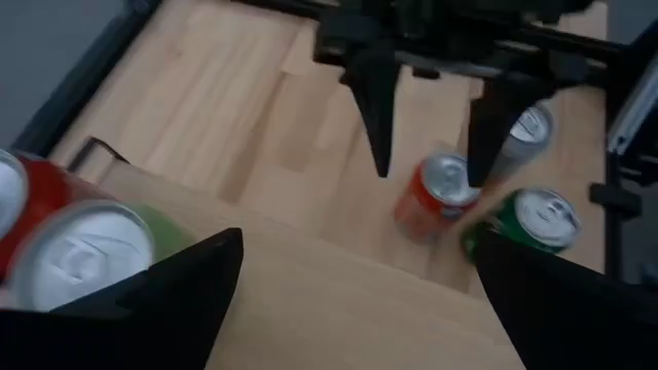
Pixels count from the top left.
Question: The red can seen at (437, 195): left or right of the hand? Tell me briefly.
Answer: Right, judging by the image.

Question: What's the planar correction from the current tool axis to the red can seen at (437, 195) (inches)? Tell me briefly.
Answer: Move the gripper 3.3 inches right and 2.1 inches down.

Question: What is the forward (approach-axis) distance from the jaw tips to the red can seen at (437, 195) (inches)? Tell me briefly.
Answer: 7.0 inches in the pointing direction.

